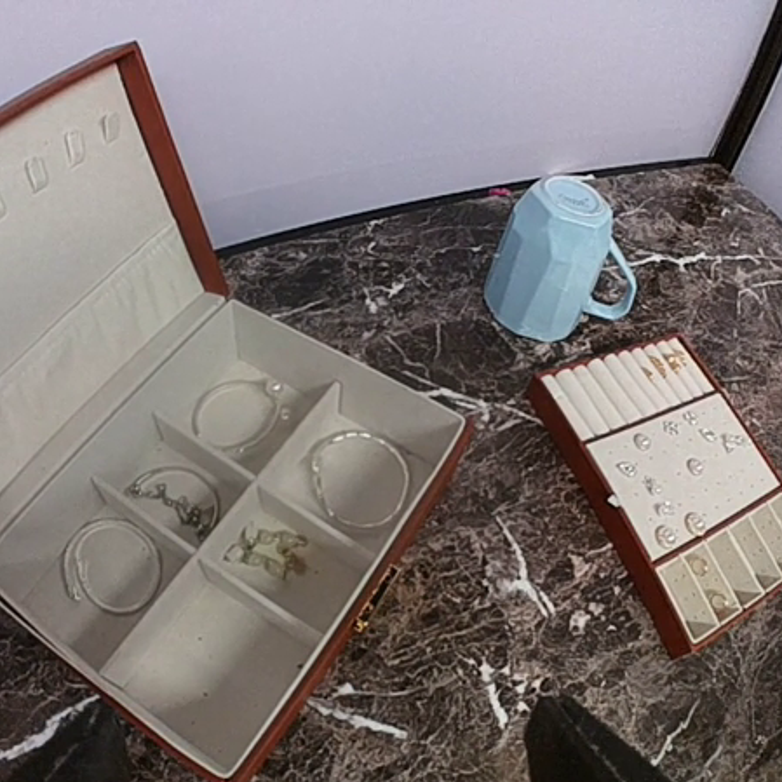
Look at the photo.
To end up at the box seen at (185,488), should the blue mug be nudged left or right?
left

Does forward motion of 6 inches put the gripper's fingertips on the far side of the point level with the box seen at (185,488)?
no

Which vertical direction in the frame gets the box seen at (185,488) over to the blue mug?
up

